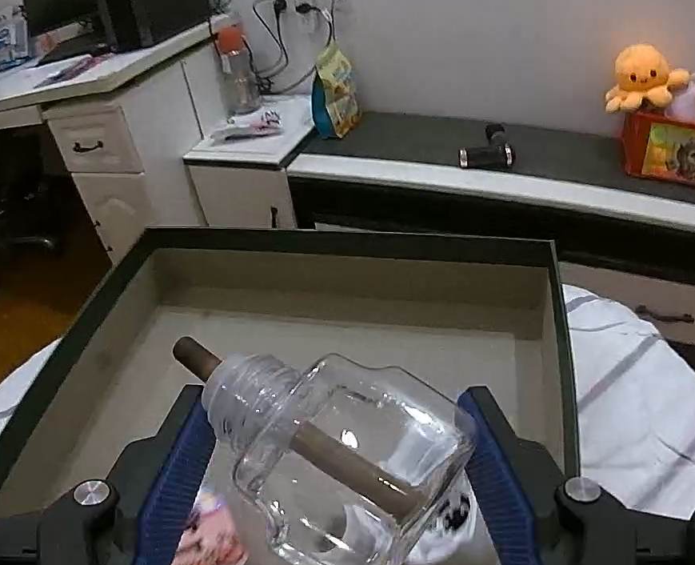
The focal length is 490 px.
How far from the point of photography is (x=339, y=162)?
1.130 meters

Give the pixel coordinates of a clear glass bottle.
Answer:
(343,469)

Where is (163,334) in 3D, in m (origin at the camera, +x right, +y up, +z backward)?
(-0.127, -0.037, -0.325)

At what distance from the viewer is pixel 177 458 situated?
0.086 m

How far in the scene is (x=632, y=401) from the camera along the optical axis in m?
0.239

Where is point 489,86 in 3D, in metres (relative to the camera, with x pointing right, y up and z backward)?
(0.369, 0.504, -1.174)

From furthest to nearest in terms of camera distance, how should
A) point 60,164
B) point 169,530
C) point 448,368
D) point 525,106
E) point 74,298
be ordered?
point 60,164 > point 74,298 > point 525,106 > point 448,368 > point 169,530

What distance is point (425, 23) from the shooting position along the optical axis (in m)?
1.123

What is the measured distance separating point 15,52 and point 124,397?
2094 mm

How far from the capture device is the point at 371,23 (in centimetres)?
117.1

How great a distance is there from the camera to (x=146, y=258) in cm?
33.2

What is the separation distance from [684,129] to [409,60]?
71.5 cm

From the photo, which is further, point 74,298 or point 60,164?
point 60,164

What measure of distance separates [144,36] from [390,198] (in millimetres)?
743

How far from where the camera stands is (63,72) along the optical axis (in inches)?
43.83

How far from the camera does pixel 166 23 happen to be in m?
1.097

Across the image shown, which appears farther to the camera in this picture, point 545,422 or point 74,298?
point 74,298

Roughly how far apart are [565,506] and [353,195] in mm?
1071
